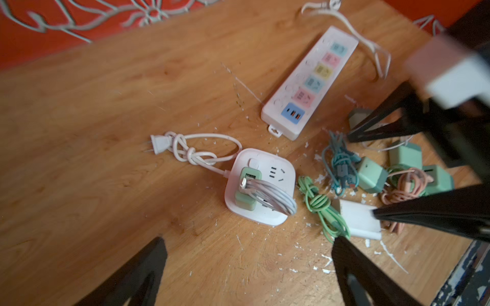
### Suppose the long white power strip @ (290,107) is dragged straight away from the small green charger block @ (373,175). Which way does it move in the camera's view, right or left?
Left.

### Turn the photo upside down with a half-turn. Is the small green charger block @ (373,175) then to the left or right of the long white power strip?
Left.

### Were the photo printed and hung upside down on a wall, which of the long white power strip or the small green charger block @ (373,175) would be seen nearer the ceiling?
The small green charger block.

